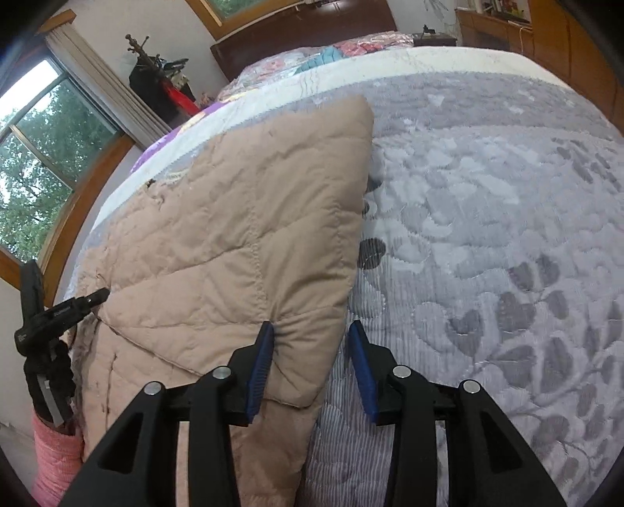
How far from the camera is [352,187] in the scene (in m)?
0.13

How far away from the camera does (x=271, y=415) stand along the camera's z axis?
0.10 metres

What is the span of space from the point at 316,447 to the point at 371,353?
7.2cm

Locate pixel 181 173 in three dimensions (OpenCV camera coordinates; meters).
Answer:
(-0.197, -0.138, 0.299)

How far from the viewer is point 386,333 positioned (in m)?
0.12

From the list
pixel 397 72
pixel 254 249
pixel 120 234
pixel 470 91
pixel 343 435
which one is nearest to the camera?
pixel 343 435

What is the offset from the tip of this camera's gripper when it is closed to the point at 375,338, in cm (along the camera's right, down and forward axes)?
(3.3, 0.3, -0.5)

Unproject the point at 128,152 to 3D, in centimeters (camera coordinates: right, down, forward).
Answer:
(-151.8, -92.9, 134.9)

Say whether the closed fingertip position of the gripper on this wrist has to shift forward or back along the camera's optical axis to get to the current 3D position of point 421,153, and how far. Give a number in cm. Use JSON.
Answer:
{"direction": "forward", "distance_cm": 3.5}

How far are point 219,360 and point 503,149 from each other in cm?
26.2

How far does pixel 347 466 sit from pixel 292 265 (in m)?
0.12

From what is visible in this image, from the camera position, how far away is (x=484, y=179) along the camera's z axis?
133 millimetres

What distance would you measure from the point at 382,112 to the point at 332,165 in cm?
13.9

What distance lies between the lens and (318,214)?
125mm

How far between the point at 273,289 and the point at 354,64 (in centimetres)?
42.1

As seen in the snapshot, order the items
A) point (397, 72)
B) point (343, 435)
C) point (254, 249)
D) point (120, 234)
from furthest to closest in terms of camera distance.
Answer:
point (120, 234), point (397, 72), point (254, 249), point (343, 435)

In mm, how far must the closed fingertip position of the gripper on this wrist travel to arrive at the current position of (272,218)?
72

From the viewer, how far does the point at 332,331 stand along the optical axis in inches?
4.39

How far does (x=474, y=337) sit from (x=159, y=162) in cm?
67.5

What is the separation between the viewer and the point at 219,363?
122 millimetres

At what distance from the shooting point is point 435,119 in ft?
0.57

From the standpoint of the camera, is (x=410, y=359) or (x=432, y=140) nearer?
(x=410, y=359)

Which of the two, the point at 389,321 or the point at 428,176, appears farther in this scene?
the point at 428,176

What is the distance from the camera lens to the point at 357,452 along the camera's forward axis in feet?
0.32

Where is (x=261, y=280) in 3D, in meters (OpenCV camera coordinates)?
(-0.029, 0.009, 0.133)

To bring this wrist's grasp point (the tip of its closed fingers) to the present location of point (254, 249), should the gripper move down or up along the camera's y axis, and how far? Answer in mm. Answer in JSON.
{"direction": "up", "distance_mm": 47}

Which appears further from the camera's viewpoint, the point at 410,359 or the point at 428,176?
the point at 428,176
